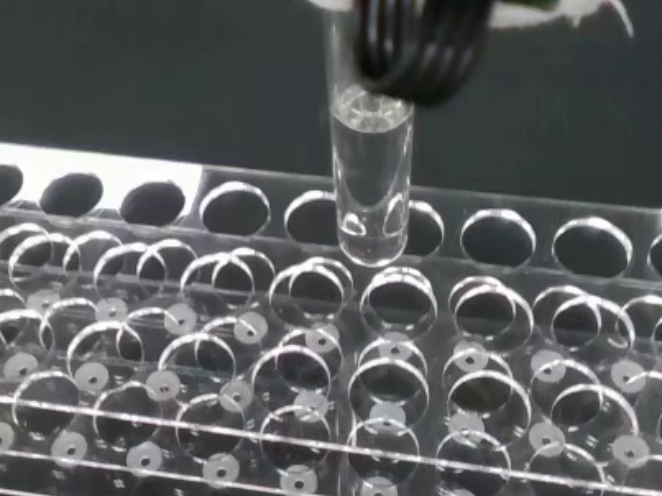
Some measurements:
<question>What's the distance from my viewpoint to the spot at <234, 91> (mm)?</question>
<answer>Somewhere near 394 mm.</answer>
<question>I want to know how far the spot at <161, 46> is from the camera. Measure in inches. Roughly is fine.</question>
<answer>Around 16 in.</answer>
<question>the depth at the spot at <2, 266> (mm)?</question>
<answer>339 mm or so.</answer>
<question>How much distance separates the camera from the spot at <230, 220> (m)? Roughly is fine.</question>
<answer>It's 0.36 m away.</answer>
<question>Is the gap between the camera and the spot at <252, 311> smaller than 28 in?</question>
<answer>Yes</answer>
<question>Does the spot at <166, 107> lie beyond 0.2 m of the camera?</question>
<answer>Yes</answer>
